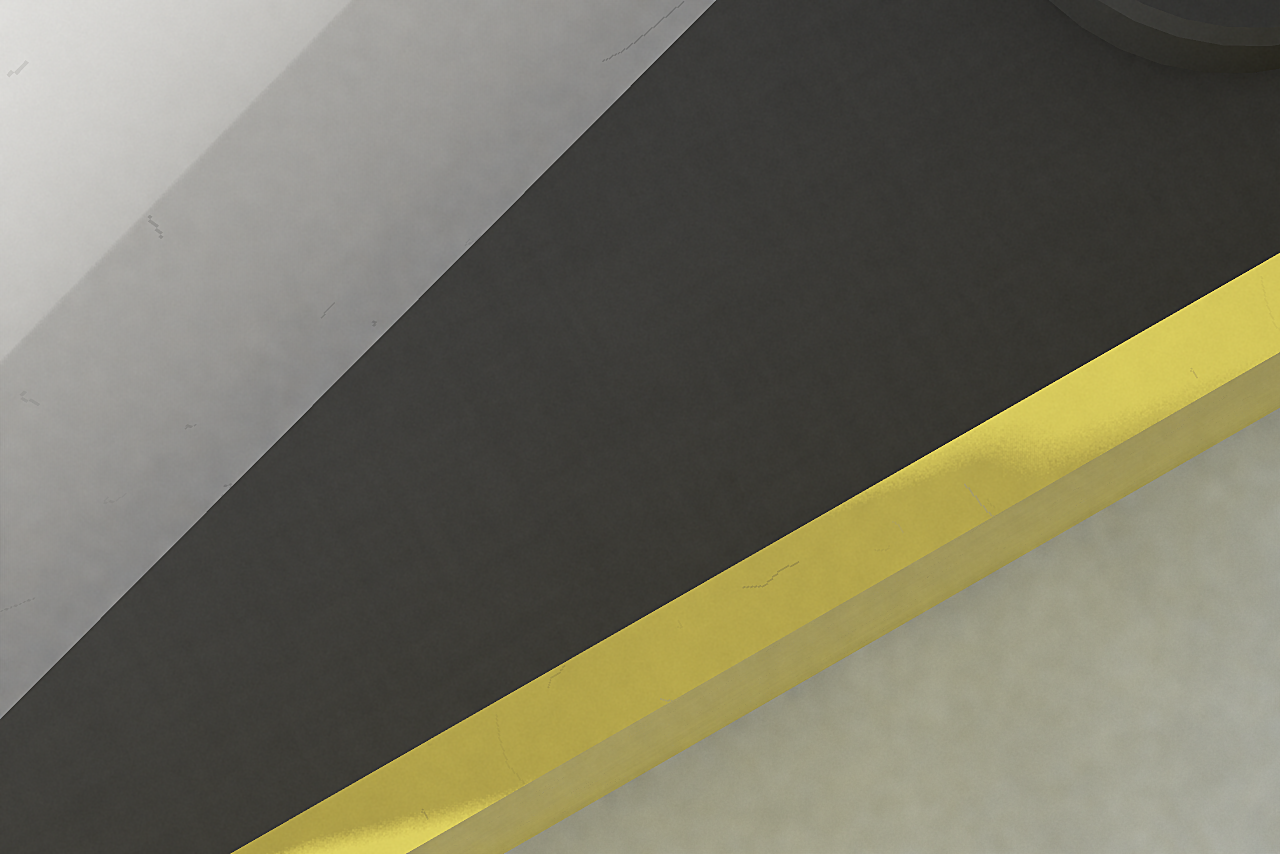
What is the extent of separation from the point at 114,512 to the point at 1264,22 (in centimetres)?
50.7

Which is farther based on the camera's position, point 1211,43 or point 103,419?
point 1211,43

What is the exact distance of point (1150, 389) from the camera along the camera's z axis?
57.8 cm

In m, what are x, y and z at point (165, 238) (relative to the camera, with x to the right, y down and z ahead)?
(-0.042, -0.017, 0.218)

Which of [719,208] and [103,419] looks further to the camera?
[719,208]

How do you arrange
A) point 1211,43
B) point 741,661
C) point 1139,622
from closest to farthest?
point 741,661 → point 1211,43 → point 1139,622

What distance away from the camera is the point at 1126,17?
683 mm

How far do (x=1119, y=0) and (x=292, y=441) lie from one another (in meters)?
0.261

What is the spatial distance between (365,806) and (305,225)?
366mm

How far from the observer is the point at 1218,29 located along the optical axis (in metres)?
0.678

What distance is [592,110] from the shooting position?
9.46 inches

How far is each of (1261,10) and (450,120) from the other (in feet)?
1.630

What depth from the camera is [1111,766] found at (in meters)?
1.297

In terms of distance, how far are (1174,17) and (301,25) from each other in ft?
1.652

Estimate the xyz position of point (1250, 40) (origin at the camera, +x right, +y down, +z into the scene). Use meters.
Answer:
(0.167, -0.105, 0.679)

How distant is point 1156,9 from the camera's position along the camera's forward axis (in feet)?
2.226

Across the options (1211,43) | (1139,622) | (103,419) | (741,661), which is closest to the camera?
(103,419)

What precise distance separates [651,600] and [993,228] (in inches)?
5.65

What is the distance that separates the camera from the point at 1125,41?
701mm

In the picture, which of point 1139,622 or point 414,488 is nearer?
point 414,488

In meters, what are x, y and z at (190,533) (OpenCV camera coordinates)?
(-0.127, 0.030, 0.705)

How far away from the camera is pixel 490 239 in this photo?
0.713m

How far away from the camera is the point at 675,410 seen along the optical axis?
0.704 m
